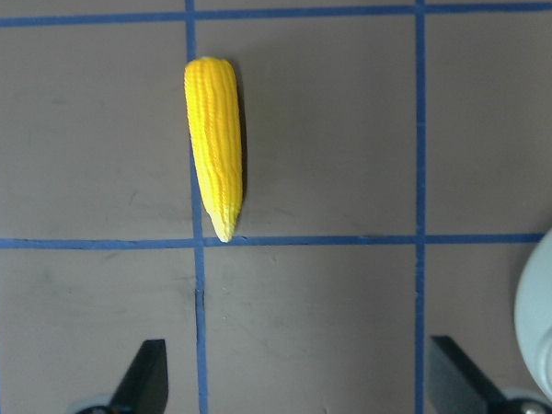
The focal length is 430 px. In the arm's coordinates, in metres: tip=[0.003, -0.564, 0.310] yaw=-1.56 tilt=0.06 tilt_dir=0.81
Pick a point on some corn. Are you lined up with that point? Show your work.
Corn: at (209, 77)
Where the gripper would land: (282, 228)
Error right in the image ≈ -0.071 m
Error up in the image ≈ 0.155 m
Image right, in the arm's axes = (cos(yaw), sin(yaw)) = (cos(-1.56), sin(-1.56)) = (0.011, -1.000)
Image up, in the arm's axes = (-sin(yaw), cos(yaw)) = (1.000, 0.011)
Move = error right · image right + error up · image up = -0.071 · (0.011, -1.000) + 0.155 · (1.000, 0.011) = (0.154, 0.073) m
Goal = tip + move = (0.003, -0.564) + (0.154, 0.073) = (0.157, -0.491) m
Length of the move = √(0.154² + 0.073²) = 0.170 m
Lined up (within 0.02 m)? 0.170 ≥ 0.02, so no
